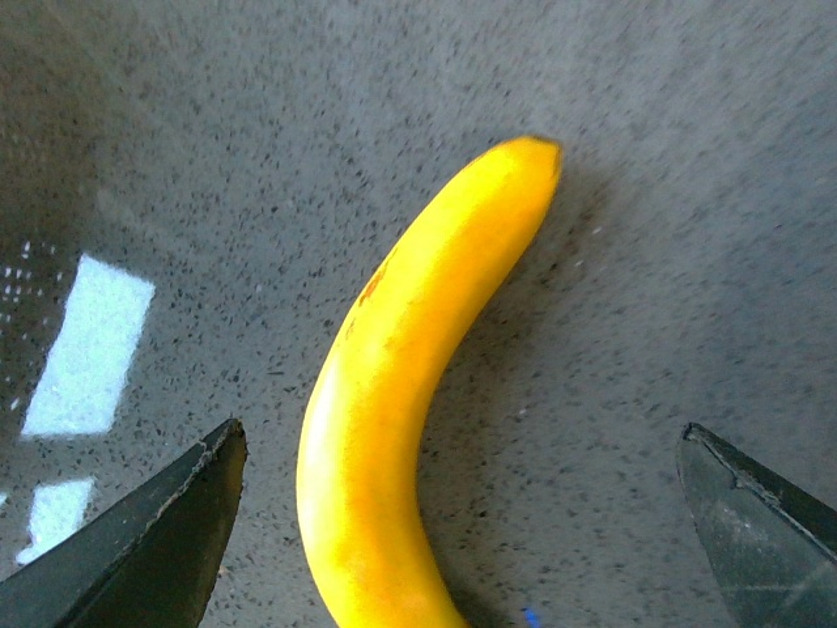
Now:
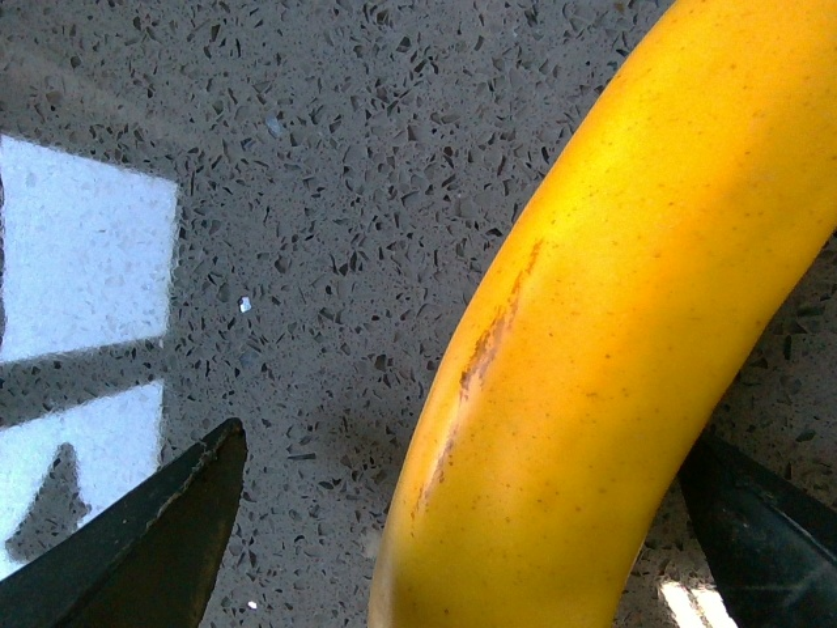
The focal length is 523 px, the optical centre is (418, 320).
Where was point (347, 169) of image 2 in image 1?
[323, 225]
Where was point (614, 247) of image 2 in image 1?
[425, 250]
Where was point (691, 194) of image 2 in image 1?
[454, 232]
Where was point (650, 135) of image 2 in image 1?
[443, 211]
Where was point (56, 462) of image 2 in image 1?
[129, 368]
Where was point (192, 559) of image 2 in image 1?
on the gripper
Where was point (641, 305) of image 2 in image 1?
[432, 270]
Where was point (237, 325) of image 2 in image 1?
[253, 297]
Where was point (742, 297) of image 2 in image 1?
[472, 272]
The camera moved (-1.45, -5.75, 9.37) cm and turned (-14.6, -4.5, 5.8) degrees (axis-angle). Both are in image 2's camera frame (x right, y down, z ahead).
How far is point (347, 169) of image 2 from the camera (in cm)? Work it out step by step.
In image 1: (323, 225)
Lens distortion: small
With the camera's turn undone = (323, 225) rotated by (14.6, 4.5, -5.8) degrees = (342, 89)
Disparity in y = 89 − 169 = -80 px
Pixels from centre = 89 − 320 = -231 px
Depth = (focal length × move down − pixels from centre × move ahead) / disparity = (523 × (-5.75) − (-231) × 9.37) / (-80) = (-3007.25 − (-2164.47)) / (-80) = -842.78 / (-80) = 10.5 cm
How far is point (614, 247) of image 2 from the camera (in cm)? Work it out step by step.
In image 1: (425, 250)
Lens distortion: small
With the camera's turn undone = (425, 250) rotated by (14.6, 4.5, -5.8) degrees = (454, 103)
Disparity in x = 454 − 614 = -160 px
Pixels from centre = 454 − 418 = 36 px
Depth = (focal length × move right − pixels from centre × move ahead) / disparity = (523 × (-1.45) − 36 × 9.37) / (-160) = (-758.35 − 337.32) / (-160) = -1095.67 / (-160) = 6.8 cm
